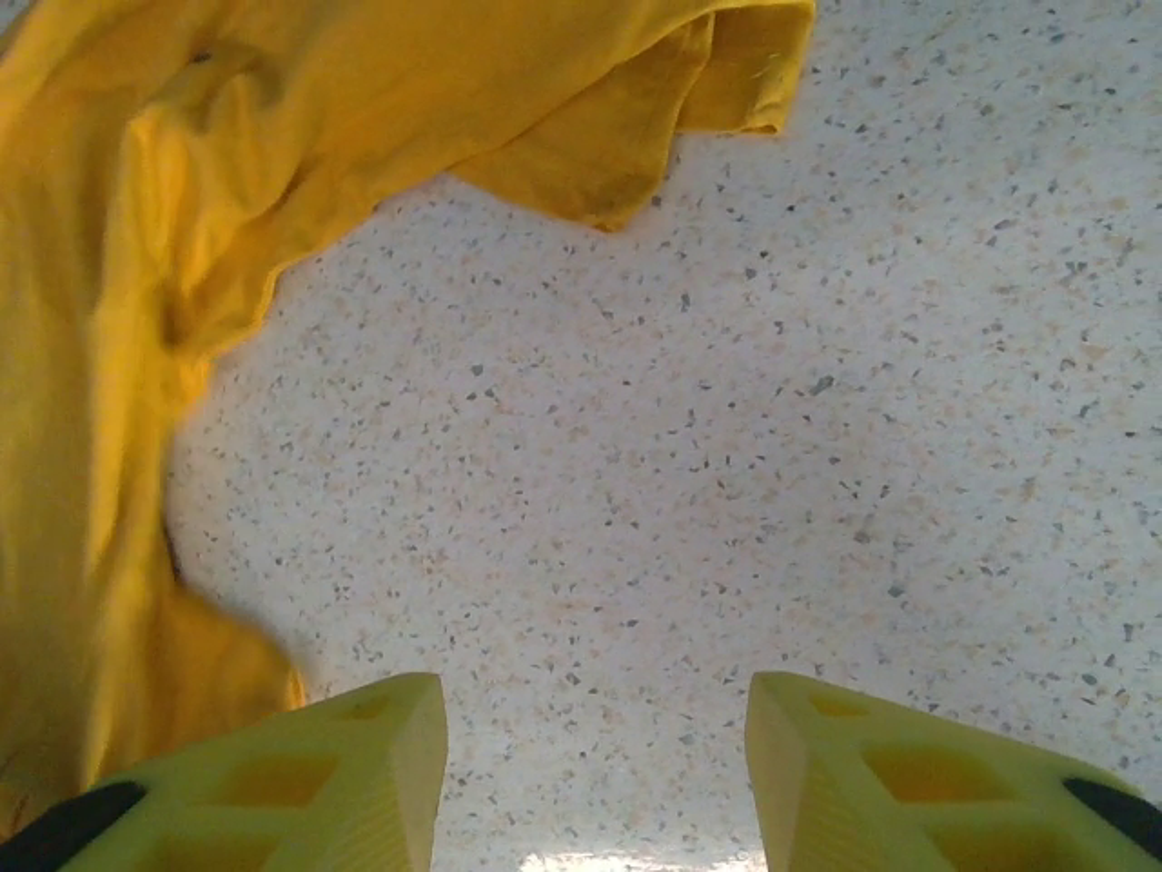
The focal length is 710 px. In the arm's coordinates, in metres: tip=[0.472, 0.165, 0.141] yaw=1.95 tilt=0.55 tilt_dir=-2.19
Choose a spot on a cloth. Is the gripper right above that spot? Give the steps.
Cloth: pixel (191, 144)
Spot straight below the gripper: (726, 558)
Gap right in the image ≈ -0.170 m
Gap up in the image ≈ 0.137 m
Image right, in the arm's axes = (cos(yaw), sin(yaw)) = (cos(1.95), sin(1.95)) = (-0.370, 0.929)
Image up, in the arm's axes = (-sin(yaw), cos(yaw)) = (-0.929, -0.370)
Move = gap right × image right + gap up × image up = -0.170 × (-0.370, 0.929) + 0.137 × (-0.929, -0.370) = (-0.064, -0.209) m
New position = tip + move = (0.472, 0.165) + (-0.064, -0.209) = (0.408, -0.044) m
Distance to move = √((-0.064)² + (-0.209)²) = 0.219 m
Lined up (within 0.02 m)? 0.219 ≥ 0.02, so no
